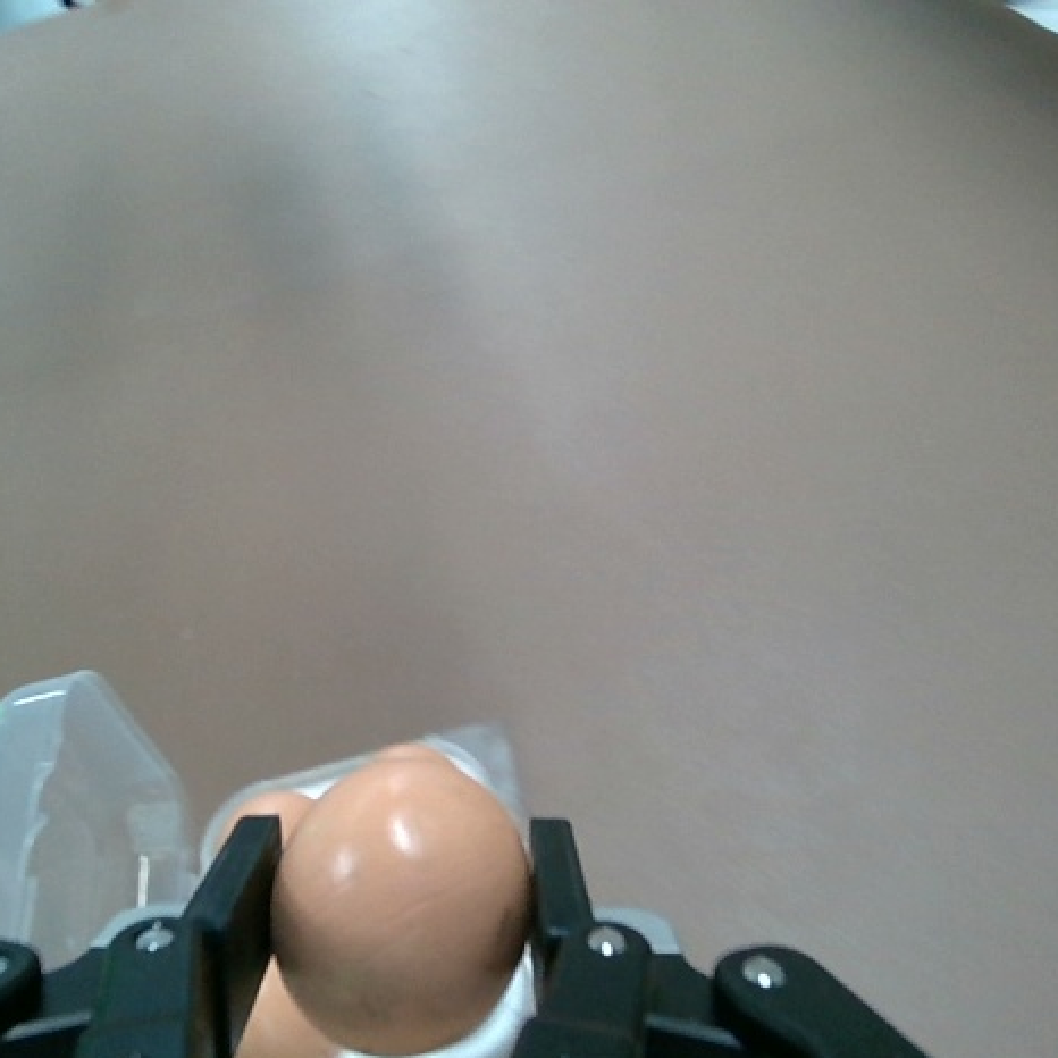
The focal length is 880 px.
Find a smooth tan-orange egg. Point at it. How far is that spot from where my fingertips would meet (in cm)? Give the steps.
Where the fingertips would meet: pixel (408, 868), depth ≈ 16.4 cm
Smooth tan-orange egg: pixel (402, 884), depth ≈ 12.4 cm
Ahead = object depth − fingertip depth = 12.4 − 16.4 = -4.0 cm
Right of the fingertips ≈ 0.2 cm
Down from the fingertips ≈ -1.2 cm
Straight-line distance = √(ahead² + right² + down²) = √((-4.0)² + 0.2² + (-1.2)²) = 4.2 cm
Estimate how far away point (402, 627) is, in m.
0.382
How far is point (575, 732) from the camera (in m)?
0.333
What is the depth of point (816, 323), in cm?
44.7
